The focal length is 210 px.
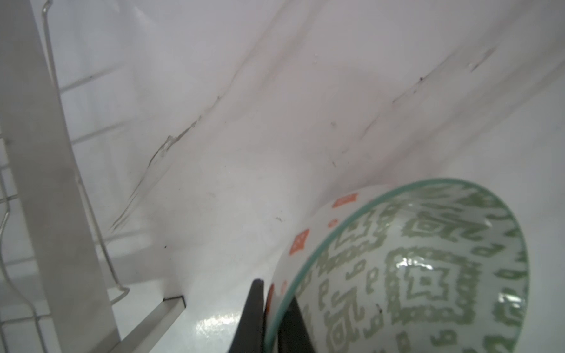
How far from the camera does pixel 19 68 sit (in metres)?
0.109

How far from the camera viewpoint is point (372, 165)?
0.146 m

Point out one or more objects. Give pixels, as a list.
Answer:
- green-patterned bowl (417, 279)

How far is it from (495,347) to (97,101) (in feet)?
0.961

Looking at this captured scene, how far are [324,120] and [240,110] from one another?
6.0 centimetres

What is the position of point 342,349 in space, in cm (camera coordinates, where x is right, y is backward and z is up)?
(3.0, -11.1, -8.1)

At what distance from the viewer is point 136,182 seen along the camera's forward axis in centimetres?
16.7

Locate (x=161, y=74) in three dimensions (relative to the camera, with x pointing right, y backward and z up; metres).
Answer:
(-0.093, -0.156, 0.073)

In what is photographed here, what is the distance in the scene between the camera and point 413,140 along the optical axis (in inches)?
5.59

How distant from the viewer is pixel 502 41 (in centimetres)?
13.2

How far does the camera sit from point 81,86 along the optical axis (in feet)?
0.539

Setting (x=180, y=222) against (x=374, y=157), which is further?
(x=180, y=222)

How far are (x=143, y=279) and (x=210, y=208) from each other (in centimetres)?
8.7

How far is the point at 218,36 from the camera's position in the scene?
149 millimetres

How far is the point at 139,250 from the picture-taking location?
173 mm

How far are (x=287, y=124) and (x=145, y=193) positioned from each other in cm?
12.5
